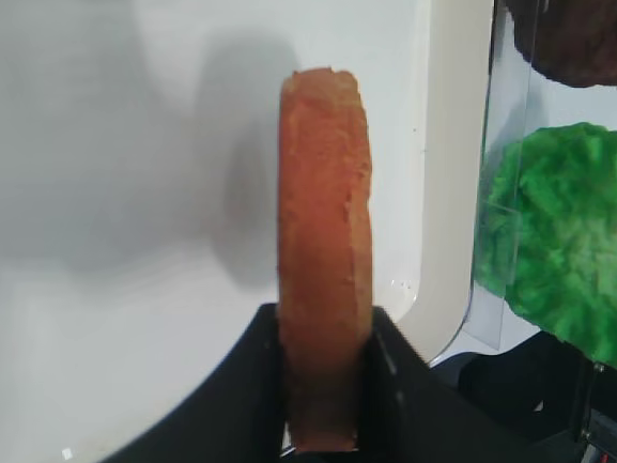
Is the point at <329, 226> out past 3 in from the camera?
Answer: Yes.
I want to know how far the point at <524, 373> is from the point at <127, 137>. Measure in inches. Digits only.
Answer: 15.6
If you stretched a string from the point at <48, 167> straight to the point at <528, 234>, how long would it be in inches? Digits only.
Answer: 8.4
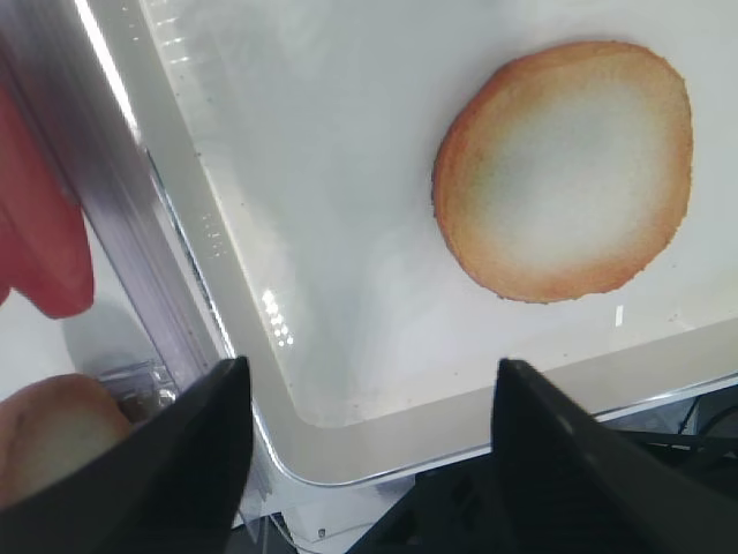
Is the point at <484, 461> out past 44 in from the camera?
Answer: No.
I want to know how far the point at <260, 236> is from the point at <456, 254>. Measure in inches. Digits only.
Answer: 2.9
If you stretched a string from the point at <665, 124> straight to the point at <403, 99>, how long would it be in inches? Digits only.
Answer: 3.6
